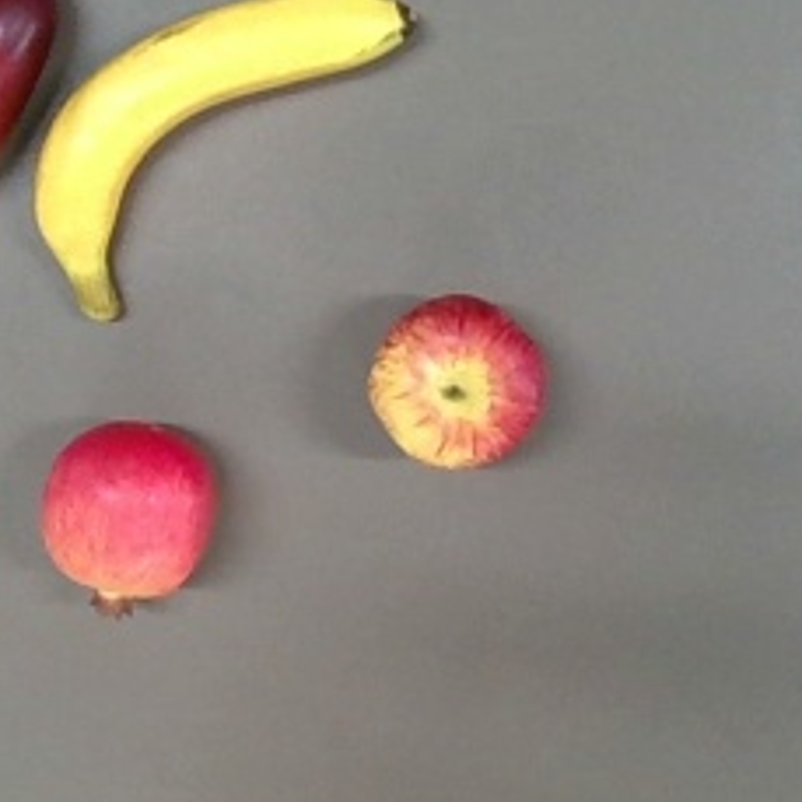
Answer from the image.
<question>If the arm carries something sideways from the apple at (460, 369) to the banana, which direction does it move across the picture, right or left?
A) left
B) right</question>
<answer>A) left</answer>
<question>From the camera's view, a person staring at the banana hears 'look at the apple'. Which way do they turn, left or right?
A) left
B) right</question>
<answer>B) right</answer>
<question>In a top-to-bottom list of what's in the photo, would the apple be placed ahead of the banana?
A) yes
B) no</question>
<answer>B) no</answer>
